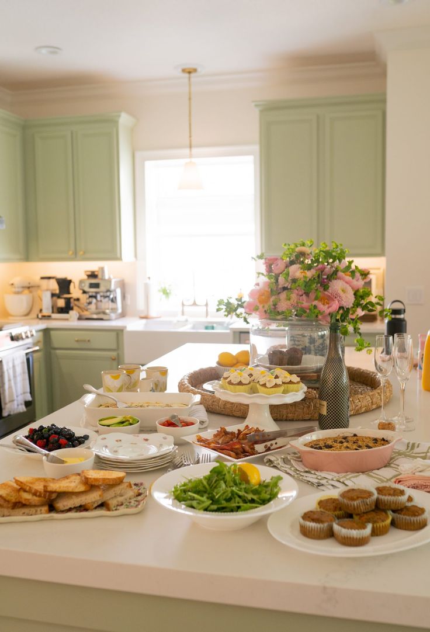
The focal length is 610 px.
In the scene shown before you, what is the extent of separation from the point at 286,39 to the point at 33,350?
2.76 m

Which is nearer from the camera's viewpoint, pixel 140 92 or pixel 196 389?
pixel 196 389

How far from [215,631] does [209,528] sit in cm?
18

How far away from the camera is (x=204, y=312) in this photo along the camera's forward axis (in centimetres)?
512

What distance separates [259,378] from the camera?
1.68 m

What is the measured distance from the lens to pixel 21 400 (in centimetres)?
418

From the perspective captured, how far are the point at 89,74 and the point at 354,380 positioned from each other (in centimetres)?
348

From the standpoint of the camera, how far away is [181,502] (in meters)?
1.11

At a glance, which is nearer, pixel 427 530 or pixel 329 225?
pixel 427 530

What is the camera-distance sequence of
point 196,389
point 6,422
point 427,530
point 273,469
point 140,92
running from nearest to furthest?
point 427,530, point 273,469, point 196,389, point 6,422, point 140,92

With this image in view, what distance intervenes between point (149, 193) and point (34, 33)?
5.40 feet

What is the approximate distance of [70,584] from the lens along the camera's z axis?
107 centimetres

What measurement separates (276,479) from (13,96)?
492 cm

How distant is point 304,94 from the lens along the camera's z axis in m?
4.71

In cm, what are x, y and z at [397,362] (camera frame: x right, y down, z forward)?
(52, 13, 174)

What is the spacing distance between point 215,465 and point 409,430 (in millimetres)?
709

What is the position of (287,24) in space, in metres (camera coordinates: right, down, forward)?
(0.44, -1.78, 3.75)

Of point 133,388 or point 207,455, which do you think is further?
point 133,388

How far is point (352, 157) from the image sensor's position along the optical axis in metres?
4.36

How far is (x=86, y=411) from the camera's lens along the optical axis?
5.73 feet

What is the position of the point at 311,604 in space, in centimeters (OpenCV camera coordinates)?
(15, 45, 95)

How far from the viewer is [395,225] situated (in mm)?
4086

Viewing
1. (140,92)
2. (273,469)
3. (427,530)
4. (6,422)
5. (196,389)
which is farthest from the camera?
(140,92)
